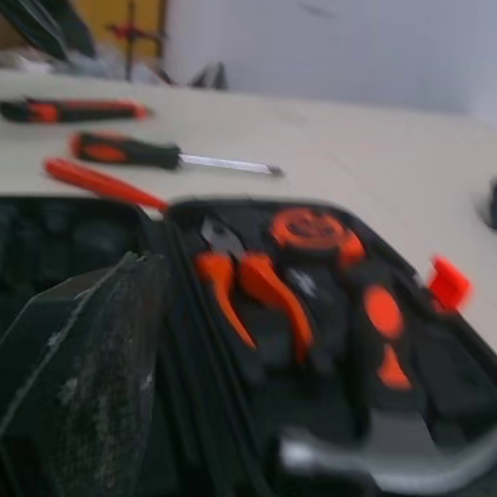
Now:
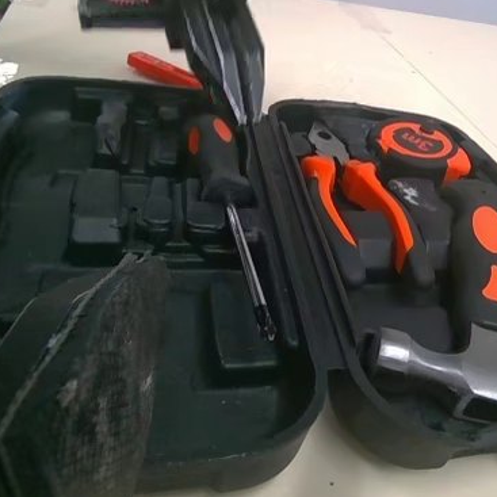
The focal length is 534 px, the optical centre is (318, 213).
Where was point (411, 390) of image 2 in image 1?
[316, 491]
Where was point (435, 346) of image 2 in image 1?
[337, 439]
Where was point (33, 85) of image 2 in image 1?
out of view
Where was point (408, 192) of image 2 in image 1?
[304, 282]
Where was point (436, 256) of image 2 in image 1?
[334, 344]
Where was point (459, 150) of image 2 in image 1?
[350, 233]
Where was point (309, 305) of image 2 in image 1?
[208, 416]
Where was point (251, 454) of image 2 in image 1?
out of view
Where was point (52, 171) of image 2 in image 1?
out of view
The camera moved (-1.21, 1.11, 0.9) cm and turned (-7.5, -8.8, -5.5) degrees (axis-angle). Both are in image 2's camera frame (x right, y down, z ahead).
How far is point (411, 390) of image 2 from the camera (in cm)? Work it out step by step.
Same point in image 1: (316, 491)
Lens distortion: small
Without the rotation = (316, 491) rotated by (7.5, 8.8, 5.5) degrees = (374, 411)
Parallax in x = 374 - 411 = -37 px
Pixels from centre = 374 - 318 = 56 px
Depth = (focal length * move right - pixels from centre * move ahead) / parallax = (534 * (-1.21) - 56 * 0.9) / (-37) = (-646.14 - 50.4) / (-37) = -696.54 / (-37) = 18.8 cm
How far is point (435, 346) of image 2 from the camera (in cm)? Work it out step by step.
Same point in image 1: (337, 439)
Lens distortion: small
Without the rotation = (337, 439) rotated by (7.5, 8.8, 5.5) degrees = (399, 368)
Parallax in x = 399 - 435 = -36 px
Pixels from centre = 399 - 318 = 81 px
Depth = (focal length * move right - pixels from centre * move ahead) / parallax = (534 * (-1.21) - 81 * 0.9) / (-36) = (-646.14 - 72.9) / (-36) = -719.04 / (-36) = 20.0 cm
